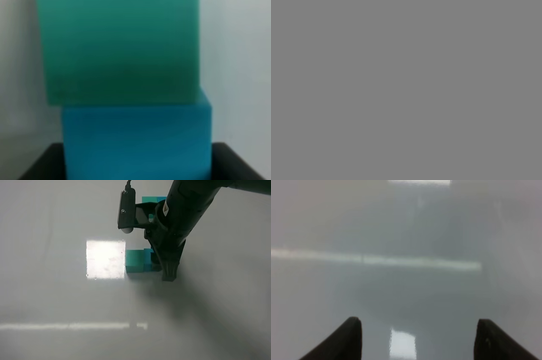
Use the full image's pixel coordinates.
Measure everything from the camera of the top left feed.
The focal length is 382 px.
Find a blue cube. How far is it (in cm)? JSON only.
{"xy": [136, 162], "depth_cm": 10.4}
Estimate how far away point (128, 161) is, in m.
0.104
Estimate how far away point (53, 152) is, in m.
0.108
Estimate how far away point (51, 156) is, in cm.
10.6
